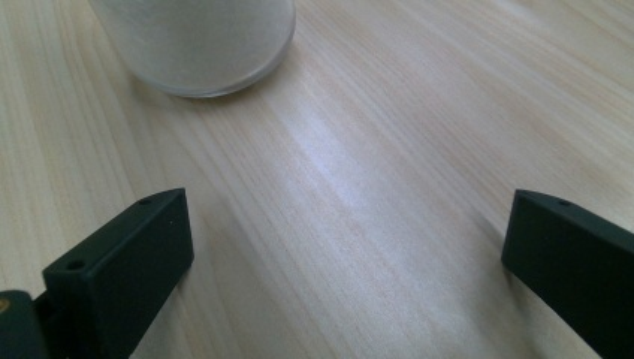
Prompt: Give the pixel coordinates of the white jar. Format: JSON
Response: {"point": [198, 45]}

